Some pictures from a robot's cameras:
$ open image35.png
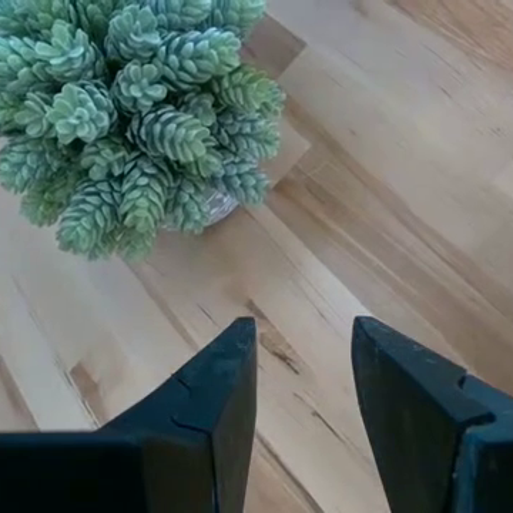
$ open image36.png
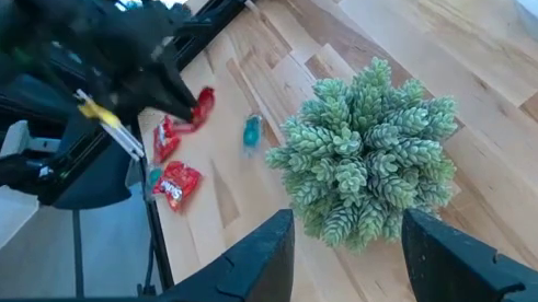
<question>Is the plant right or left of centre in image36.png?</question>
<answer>Right.</answer>
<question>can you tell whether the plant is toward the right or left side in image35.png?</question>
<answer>Left.</answer>
